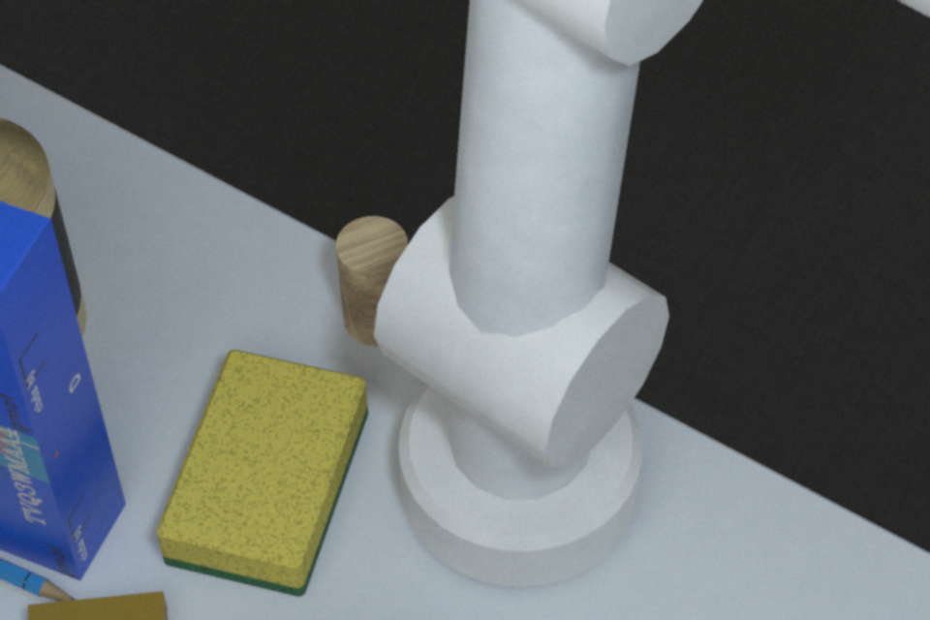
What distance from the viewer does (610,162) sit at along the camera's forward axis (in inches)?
28.31

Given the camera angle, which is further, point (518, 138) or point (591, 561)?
point (591, 561)

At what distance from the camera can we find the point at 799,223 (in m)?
1.95

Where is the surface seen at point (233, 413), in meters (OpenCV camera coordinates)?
(-0.089, 0.040, 0.887)

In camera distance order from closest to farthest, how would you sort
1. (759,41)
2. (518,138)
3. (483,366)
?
(518,138) < (483,366) < (759,41)

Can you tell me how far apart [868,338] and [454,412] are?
3.627 feet

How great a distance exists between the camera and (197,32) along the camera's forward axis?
2089mm

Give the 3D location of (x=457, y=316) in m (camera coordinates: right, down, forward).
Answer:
(-0.002, 0.002, 0.779)

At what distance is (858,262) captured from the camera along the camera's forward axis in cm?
192.9

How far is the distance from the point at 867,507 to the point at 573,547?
982 millimetres

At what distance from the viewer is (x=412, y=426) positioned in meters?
0.87

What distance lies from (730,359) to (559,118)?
47.24 inches

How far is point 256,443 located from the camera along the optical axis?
0.88 metres

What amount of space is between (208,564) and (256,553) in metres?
0.02

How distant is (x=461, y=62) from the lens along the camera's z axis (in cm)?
206.3

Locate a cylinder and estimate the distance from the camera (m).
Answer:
(366, 270), 0.895 m

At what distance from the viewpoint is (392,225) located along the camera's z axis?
908mm
